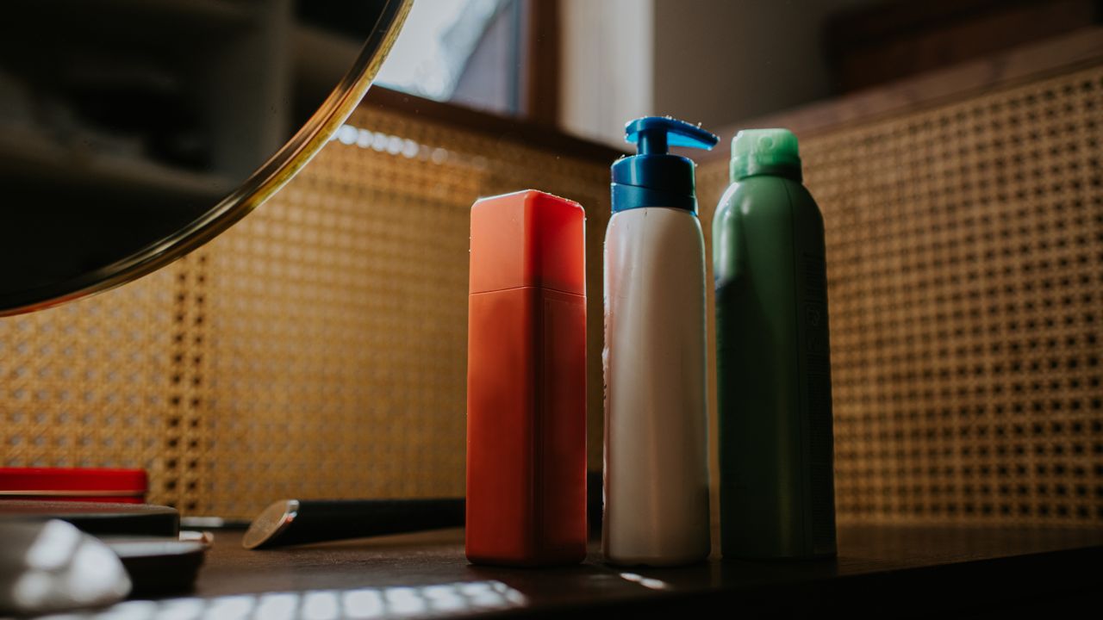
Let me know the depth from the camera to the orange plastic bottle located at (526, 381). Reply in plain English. That's 53 centimetres.
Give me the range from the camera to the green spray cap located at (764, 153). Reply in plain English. Roughly 59 centimetres.
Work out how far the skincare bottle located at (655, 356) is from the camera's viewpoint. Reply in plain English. The depth is 54 centimetres.
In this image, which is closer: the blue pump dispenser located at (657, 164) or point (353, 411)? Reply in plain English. It looks like the blue pump dispenser located at (657, 164) is nearer.
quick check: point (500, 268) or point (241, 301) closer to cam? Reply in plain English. Closer: point (500, 268)
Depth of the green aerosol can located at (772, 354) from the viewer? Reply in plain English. Maybe 57 centimetres.
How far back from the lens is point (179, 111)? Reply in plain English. Approximately 57 centimetres.
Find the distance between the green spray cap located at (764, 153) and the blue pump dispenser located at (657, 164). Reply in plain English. Estimated: 7 centimetres.
